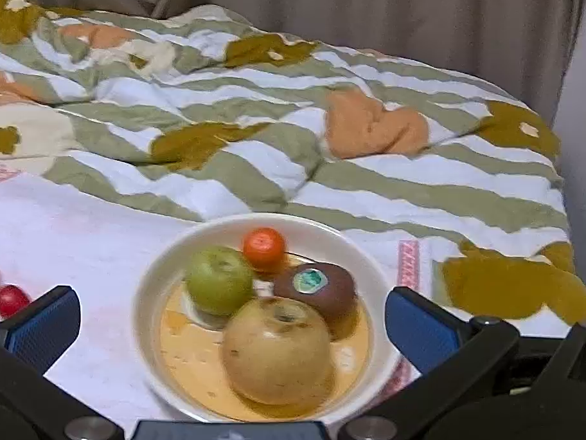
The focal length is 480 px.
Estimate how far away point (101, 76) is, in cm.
106.6
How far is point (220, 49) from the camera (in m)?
1.200
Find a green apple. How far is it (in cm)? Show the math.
Pixel: (220, 276)
Opposite edges: (219, 246), (219, 316)
Apparent size = 316 - 246 = 70 px
Real size ≈ 5.1 cm
Distance = focal length · real size / apparent size = 480 · 5.1 / 70 = 35.0 cm
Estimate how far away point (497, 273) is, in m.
0.507
